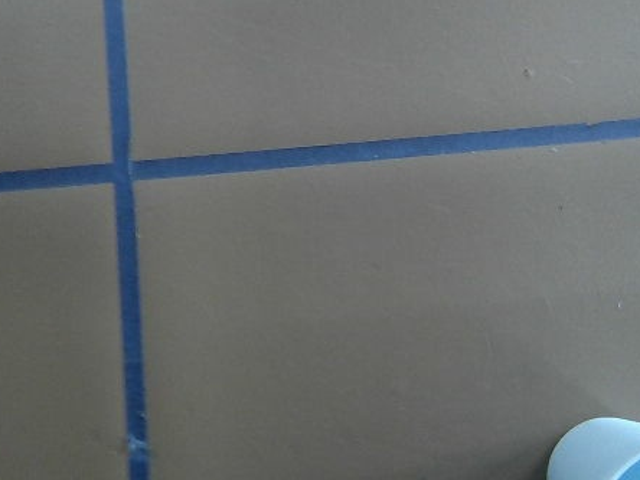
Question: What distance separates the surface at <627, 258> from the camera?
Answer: 32.8 centimeters

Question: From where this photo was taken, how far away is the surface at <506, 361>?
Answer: 32.7 centimeters

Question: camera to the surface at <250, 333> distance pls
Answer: 33.2 centimeters

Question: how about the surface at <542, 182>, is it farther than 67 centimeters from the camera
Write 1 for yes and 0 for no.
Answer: 0

